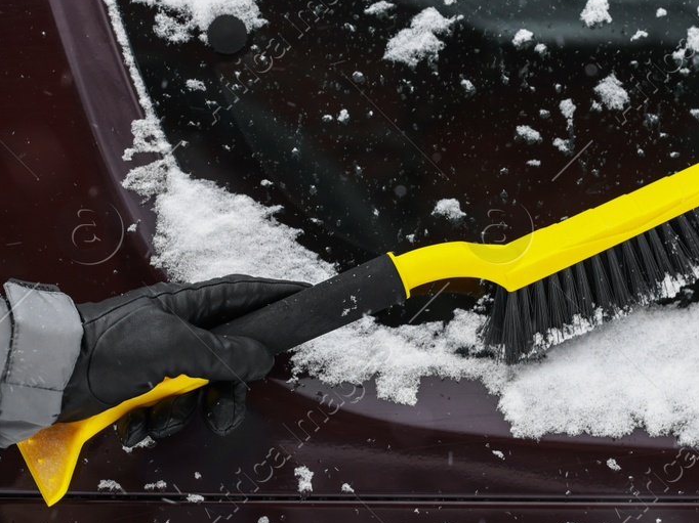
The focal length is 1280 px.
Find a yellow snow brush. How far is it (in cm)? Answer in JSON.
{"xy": [520, 291], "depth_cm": 88.8}
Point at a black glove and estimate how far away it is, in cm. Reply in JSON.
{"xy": [168, 351], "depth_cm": 82.1}
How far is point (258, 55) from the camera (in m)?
0.892
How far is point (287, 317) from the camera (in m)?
0.849
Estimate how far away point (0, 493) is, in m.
0.877
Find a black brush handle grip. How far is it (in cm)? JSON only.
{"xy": [321, 306], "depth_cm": 85.0}
